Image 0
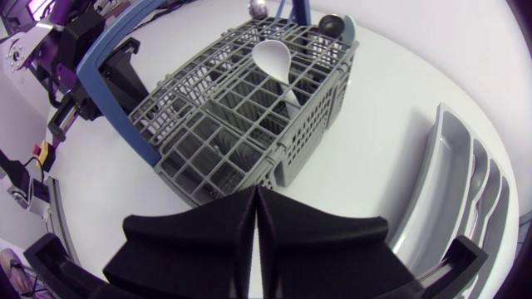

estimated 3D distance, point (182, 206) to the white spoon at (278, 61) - 21.5 centimetres
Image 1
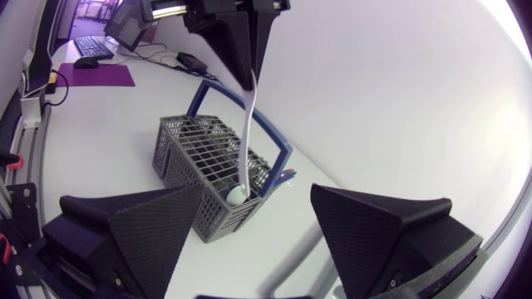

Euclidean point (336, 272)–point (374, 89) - 64.2 centimetres
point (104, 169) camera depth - 27.8 centimetres
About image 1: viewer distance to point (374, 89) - 61.8 centimetres
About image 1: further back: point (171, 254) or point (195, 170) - Point (195, 170)
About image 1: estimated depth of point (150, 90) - 62.5 centimetres
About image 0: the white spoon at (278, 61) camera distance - 16.4 centimetres
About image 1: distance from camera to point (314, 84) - 77.0 centimetres
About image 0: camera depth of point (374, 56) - 33.6 centimetres
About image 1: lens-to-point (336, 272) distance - 30.3 centimetres
